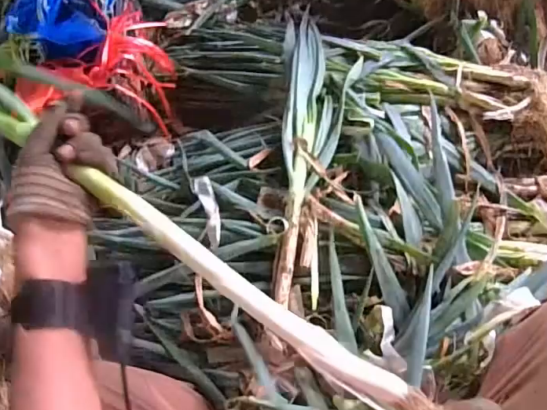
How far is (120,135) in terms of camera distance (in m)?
1.28

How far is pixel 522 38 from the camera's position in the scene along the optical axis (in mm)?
1223

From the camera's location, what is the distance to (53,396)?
29.9 centimetres

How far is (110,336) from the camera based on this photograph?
34.0 centimetres

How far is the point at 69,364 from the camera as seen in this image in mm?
318

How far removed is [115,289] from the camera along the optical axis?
13.39 inches

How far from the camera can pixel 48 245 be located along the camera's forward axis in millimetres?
346

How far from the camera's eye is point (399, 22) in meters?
1.27
